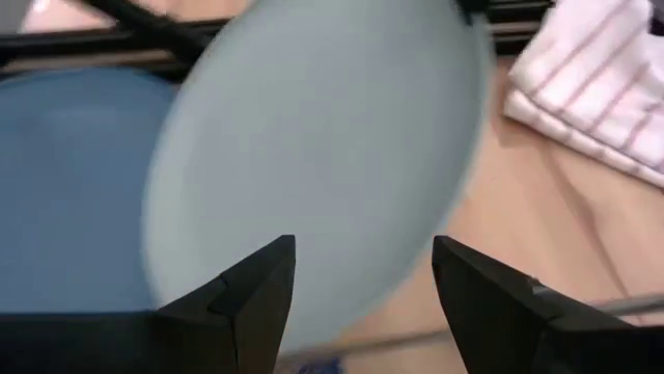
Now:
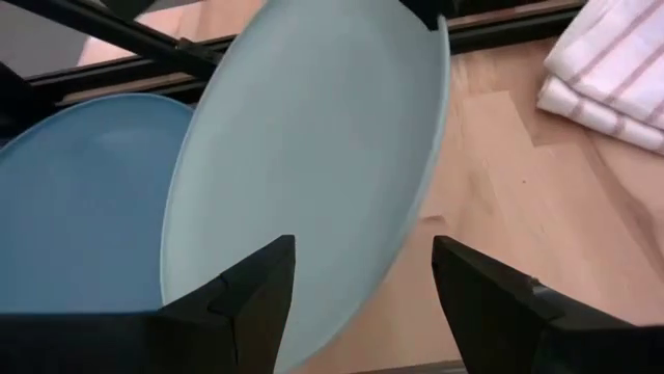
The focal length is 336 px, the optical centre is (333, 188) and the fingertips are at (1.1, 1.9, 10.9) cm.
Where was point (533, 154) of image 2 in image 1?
[501, 154]
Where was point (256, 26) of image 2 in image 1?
[255, 12]
